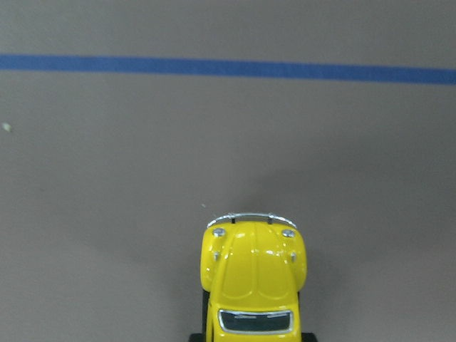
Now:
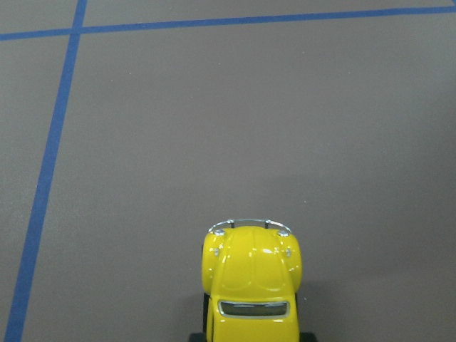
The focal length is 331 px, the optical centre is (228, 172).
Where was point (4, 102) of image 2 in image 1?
out of view
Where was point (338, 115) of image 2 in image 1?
out of view
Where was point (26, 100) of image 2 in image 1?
out of view
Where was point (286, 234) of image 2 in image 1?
moved
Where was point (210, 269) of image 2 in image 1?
moved
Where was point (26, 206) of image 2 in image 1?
out of view
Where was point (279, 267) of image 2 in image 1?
moved
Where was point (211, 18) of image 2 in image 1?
out of view
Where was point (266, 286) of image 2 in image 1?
moved
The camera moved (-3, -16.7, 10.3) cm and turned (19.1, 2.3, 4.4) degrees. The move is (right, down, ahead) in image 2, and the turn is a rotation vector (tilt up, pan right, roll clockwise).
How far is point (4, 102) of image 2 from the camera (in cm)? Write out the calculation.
In image 1: out of view, so can't triangulate
Estimated depth: about 24.7 cm
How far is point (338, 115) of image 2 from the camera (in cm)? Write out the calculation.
In image 1: out of view, so can't triangulate
Estimated depth: about 24.4 cm
